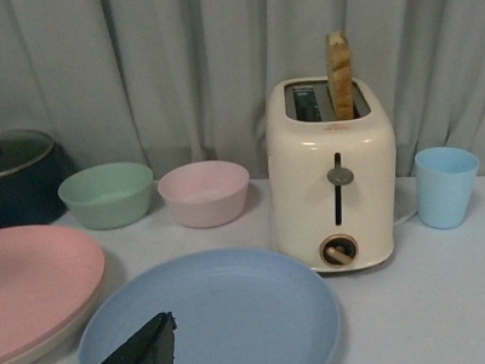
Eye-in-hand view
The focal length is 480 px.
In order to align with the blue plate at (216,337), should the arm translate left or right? left
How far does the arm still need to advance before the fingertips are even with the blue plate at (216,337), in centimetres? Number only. 25.1
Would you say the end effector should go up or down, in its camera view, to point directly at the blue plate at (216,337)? down
